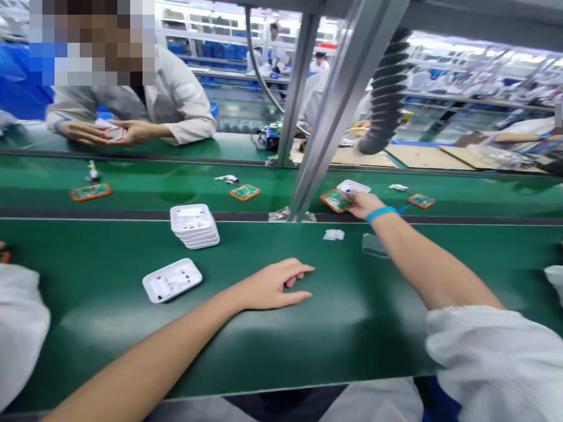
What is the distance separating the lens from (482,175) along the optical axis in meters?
0.932

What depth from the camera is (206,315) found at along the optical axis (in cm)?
25.4

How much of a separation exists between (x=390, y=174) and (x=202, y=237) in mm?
862

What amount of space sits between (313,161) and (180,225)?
28.2 cm

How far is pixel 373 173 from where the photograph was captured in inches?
32.95

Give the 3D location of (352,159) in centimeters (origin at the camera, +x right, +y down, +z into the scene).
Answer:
(27.7, -26.8, 73.1)

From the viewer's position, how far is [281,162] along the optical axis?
67.2 centimetres

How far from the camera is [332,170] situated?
84.2 cm

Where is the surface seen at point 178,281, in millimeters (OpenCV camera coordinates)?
(-187, 168, 327)

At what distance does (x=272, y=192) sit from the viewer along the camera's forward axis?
2.788 ft

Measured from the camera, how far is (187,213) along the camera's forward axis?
359 millimetres

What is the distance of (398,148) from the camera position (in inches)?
38.85

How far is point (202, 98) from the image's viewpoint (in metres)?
0.755

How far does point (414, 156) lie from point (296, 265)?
3.233ft

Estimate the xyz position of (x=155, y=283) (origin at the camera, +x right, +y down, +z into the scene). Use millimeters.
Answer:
(-218, 165, 311)

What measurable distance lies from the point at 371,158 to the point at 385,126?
0.914 feet
